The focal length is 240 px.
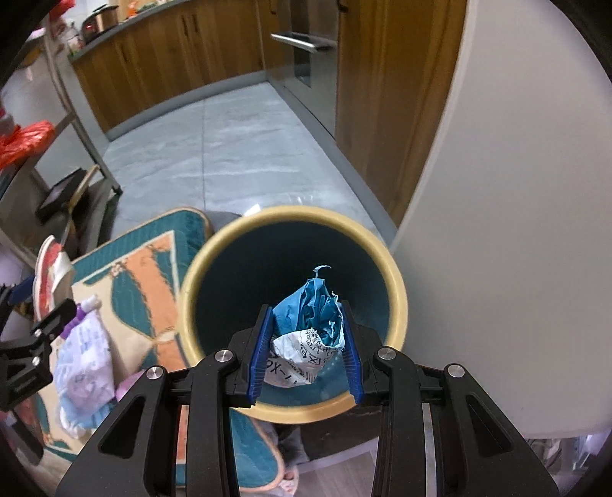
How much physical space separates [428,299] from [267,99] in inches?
50.00

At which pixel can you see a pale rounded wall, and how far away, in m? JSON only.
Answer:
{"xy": [497, 229], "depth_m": 0.133}

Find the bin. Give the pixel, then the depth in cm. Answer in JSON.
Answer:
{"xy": [248, 286], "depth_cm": 36.6}

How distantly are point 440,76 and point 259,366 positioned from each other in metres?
0.363

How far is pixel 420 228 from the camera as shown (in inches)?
9.32

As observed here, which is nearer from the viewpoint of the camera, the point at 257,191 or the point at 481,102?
the point at 481,102

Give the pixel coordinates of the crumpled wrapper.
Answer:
[310, 329]

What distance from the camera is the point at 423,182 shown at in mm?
208

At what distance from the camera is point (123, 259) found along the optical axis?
0.311 m

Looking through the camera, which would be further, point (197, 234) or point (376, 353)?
point (197, 234)

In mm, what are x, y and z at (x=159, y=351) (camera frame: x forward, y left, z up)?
(237, 186, -125)

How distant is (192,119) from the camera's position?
103.4cm

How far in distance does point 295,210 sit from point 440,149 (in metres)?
0.191

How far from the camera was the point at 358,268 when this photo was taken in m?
0.309

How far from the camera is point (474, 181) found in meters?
0.142

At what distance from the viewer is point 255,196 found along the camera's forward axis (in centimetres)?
67.9

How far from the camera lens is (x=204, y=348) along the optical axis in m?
0.229

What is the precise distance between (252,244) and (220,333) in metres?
0.132

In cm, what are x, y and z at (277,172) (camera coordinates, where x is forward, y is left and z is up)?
(73.2, 9.5, 25.9)

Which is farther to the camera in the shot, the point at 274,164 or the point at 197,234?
the point at 274,164
